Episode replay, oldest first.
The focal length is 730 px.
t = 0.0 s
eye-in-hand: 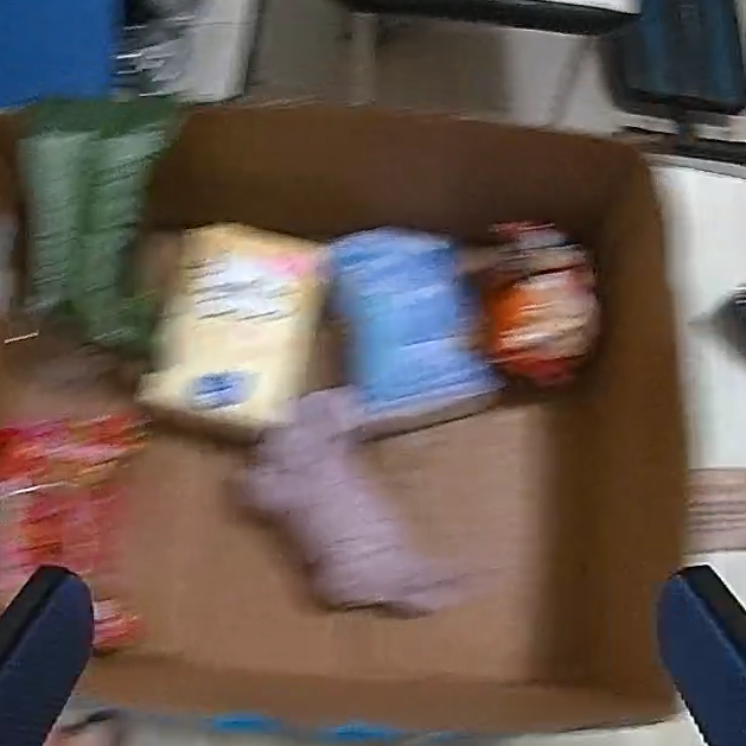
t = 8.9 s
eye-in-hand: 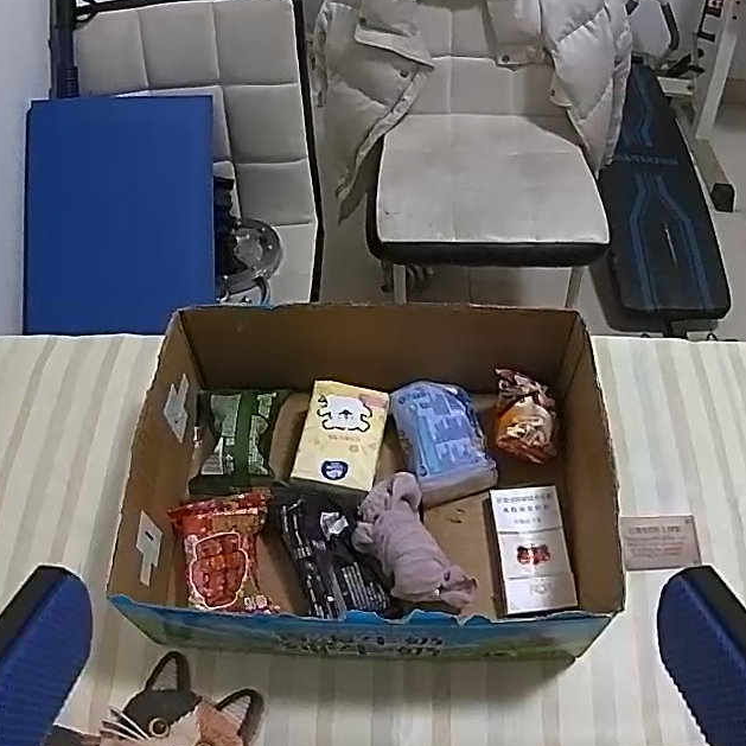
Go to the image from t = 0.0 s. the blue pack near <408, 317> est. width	7.1 centimeters
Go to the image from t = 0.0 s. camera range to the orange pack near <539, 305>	34.6 centimeters
